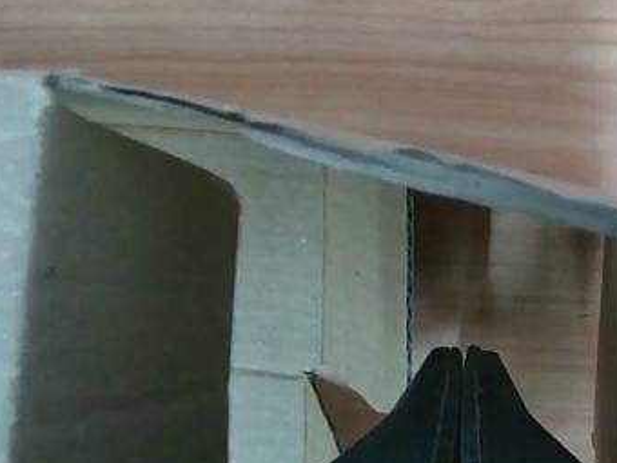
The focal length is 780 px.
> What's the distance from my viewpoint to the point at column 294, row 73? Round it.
16 cm
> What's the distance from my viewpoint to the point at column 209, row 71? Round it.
16 cm
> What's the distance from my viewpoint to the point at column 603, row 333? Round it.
15 cm
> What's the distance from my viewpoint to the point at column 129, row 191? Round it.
8 cm
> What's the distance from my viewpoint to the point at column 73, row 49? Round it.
17 cm
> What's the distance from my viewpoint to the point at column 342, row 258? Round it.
16 cm
